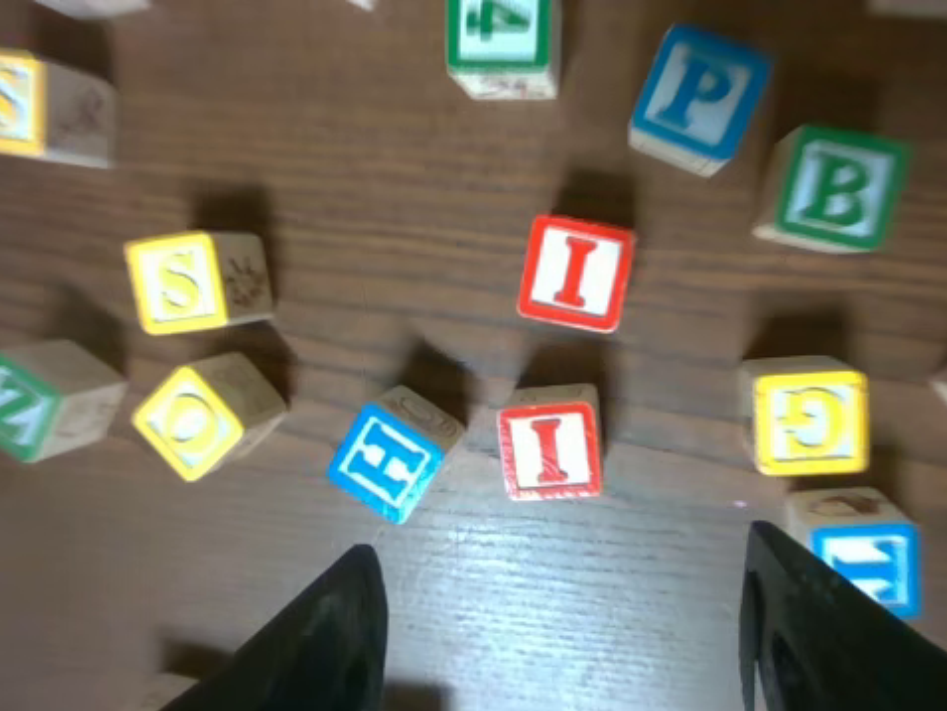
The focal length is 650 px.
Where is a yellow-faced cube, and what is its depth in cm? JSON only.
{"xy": [197, 271], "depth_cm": 20.5}
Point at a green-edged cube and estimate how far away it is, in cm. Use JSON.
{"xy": [836, 169], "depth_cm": 17.7}
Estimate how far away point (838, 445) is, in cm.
18.8
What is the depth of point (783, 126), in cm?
20.5
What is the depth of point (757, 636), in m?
0.09
